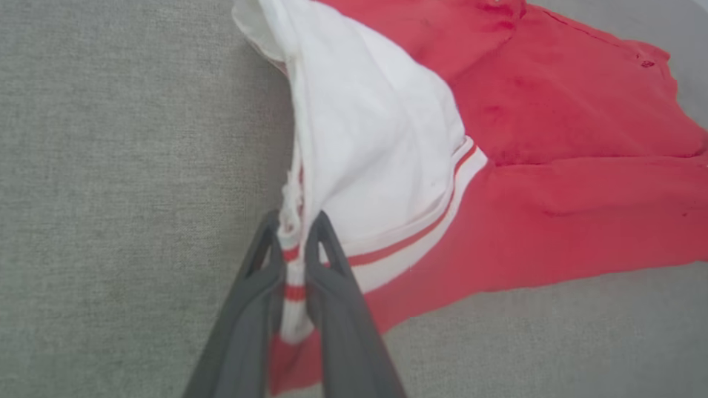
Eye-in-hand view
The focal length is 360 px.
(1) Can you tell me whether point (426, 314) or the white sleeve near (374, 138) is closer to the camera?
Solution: The white sleeve near (374, 138) is closest.
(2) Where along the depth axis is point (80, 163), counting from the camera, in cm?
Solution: Close to 16.5 cm.
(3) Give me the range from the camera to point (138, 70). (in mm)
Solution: I'd estimate 190 mm.
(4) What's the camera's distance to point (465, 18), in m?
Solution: That's 0.289 m.
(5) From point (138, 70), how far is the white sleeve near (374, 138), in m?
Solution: Somewhere around 0.154 m.
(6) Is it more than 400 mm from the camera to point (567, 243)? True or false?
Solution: False.
